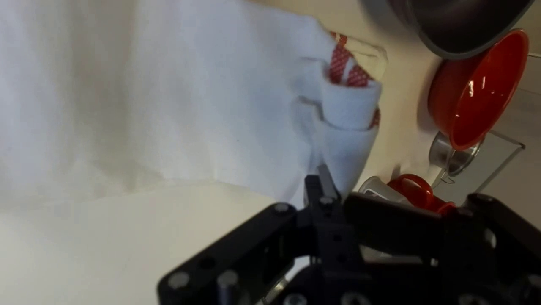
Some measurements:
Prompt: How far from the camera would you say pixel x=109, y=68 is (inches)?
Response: approx. 7.3in

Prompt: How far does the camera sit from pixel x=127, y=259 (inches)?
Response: approx. 9.9in

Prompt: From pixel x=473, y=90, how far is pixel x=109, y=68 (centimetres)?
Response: approx. 49.3cm

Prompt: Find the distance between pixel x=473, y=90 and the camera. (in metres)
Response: approx. 0.467m

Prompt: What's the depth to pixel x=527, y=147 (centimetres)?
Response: approx. 141.6cm

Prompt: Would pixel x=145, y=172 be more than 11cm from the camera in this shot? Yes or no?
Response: yes

